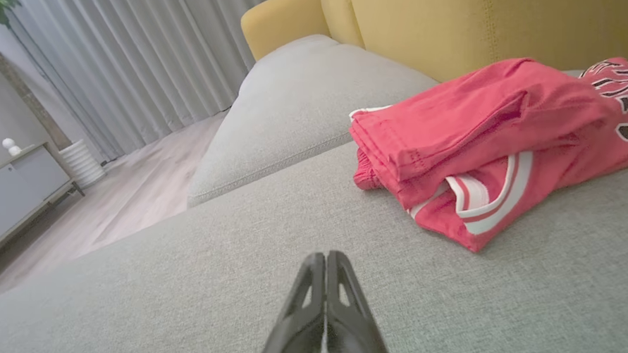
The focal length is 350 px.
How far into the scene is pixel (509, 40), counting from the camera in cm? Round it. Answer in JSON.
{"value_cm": 56}

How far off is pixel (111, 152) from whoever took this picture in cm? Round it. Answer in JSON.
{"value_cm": 396}

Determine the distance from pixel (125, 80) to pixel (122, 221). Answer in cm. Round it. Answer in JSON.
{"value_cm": 231}

